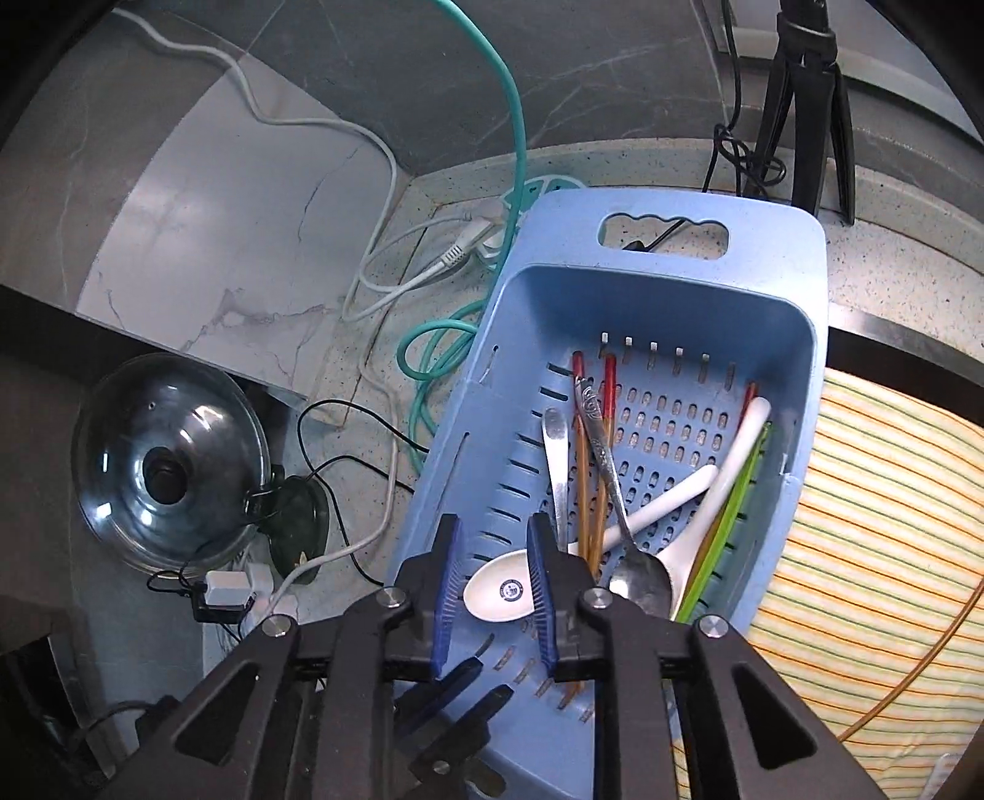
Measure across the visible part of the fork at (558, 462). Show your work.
Real size ≈ 8.2 cm
Edge pixels: (552, 408), (567, 534)
Apparent size = sqrt((567 - 552)^2 + (534 - 408)^2) = 127 px
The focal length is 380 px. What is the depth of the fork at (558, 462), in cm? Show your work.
Depth = focal length * real size / apparent size = 380 * 8.2 / 127 = 24.5 cm
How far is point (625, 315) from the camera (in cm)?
21.1
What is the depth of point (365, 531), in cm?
34.5
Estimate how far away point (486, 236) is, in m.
0.27
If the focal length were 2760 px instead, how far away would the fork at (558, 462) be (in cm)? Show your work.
Depth = focal length * real size / apparent size = 2760 * 8.2 / 127 = 178.2 cm
